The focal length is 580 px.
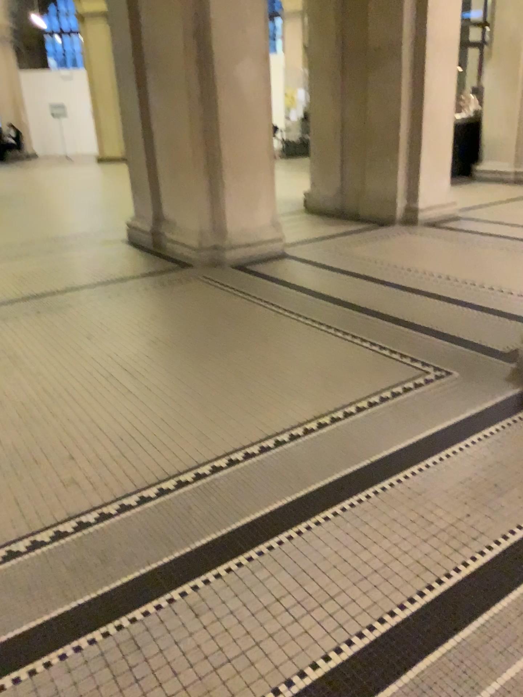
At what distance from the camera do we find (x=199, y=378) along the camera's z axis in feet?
10.3

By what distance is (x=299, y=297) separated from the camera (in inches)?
172

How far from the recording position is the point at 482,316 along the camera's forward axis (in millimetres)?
3850

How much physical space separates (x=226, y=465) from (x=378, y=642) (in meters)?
0.98

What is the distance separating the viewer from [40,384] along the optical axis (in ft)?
10.4

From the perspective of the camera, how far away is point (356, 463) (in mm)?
2324

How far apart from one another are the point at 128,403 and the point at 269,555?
51.7 inches

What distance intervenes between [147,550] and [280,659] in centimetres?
60

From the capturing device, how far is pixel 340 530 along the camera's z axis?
196 centimetres

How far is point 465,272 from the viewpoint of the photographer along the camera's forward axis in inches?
187

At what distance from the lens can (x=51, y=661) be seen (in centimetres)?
153

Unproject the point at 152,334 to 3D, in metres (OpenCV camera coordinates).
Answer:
(-0.71, -0.04, 3.80)

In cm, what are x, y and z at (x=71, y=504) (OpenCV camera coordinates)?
(-71, 61, 216)

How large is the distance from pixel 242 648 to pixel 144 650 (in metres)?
0.26

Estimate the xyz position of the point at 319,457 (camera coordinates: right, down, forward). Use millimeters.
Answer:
(241, 482, 2383)

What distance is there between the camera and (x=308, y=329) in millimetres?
3742

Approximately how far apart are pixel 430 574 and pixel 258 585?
523 mm

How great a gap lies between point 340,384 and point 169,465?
3.41 ft

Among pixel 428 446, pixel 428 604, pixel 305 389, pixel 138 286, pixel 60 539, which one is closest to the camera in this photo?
pixel 428 604

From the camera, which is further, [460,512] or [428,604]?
[460,512]

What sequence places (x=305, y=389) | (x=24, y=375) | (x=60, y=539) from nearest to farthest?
(x=60, y=539) < (x=305, y=389) < (x=24, y=375)

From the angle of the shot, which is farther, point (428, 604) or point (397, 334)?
point (397, 334)

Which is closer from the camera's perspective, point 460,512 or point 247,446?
point 460,512
